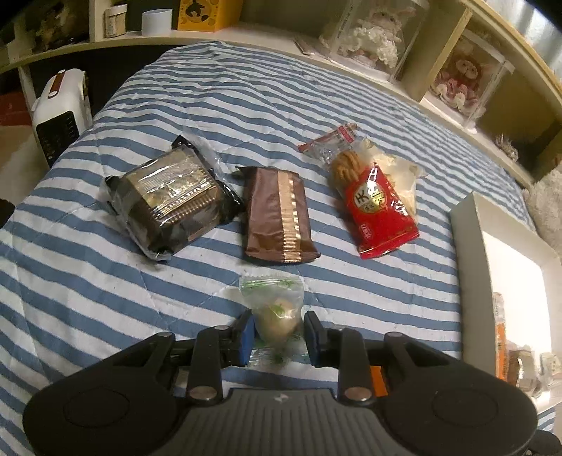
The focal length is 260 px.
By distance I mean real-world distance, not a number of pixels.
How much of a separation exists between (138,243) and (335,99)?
319 mm

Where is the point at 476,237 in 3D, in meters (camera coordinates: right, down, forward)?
(0.219, -0.021, 0.233)

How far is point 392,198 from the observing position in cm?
21.0

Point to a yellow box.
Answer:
[208,13]

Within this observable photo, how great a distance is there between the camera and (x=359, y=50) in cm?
36.6

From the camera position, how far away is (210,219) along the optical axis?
0.179 metres

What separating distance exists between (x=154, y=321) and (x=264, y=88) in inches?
11.36

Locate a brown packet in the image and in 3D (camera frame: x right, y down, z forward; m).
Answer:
(278, 216), at (-0.001, -0.029, 0.191)

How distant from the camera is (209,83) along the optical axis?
0.862ft

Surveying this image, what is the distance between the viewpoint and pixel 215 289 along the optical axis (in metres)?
0.169

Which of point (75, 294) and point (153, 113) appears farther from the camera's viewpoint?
point (153, 113)

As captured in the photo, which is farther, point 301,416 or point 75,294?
point 75,294

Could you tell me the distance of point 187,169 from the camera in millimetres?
166

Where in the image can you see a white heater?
[60,111]

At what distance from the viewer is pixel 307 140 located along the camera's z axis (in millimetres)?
258

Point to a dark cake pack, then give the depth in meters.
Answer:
(169, 200), 0.152 meters

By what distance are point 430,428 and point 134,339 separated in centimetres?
15.3

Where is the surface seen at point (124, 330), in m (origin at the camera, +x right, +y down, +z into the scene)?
(-0.094, 0.045, 0.134)

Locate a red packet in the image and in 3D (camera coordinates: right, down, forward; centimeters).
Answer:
[376,203], at (8.2, -4.4, 21.0)

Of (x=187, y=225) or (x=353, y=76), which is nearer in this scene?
(x=187, y=225)

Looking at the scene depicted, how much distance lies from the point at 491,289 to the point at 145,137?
14.00 inches

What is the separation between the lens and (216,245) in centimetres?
18.4
